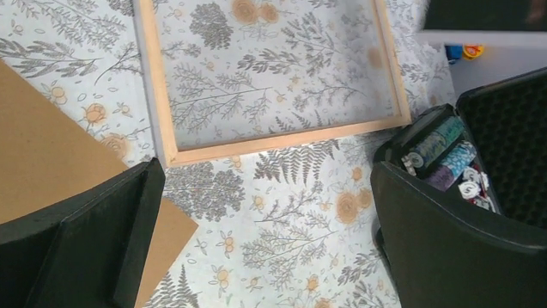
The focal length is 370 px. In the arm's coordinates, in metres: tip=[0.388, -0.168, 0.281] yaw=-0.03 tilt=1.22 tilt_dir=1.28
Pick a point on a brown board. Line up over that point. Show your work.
Brown board: at (3, 157)
Going straight down, the gripper lands at: (112, 196)
Gap right in the picture ≈ -0.093 m
Gap up in the picture ≈ 0.028 m
Picture right, in the arm's axes = (cos(yaw), sin(yaw)) = (cos(-0.03), sin(-0.03)) = (1.000, -0.030)
Picture up, in the arm's axes = (-sin(yaw), cos(yaw)) = (0.030, 1.000)
Move = gap right × picture right + gap up × picture up = -0.093 × (1.000, -0.030) + 0.028 × (0.030, 1.000) = (-0.092, 0.031) m
Goal = tip + move = (0.388, -0.168) + (-0.092, 0.031) = (0.296, -0.137) m
Distance to move = √((-0.092)² + 0.031²) = 0.097 m
Already lined up (within 0.02 m)? 0.097 ≥ 0.02, so no
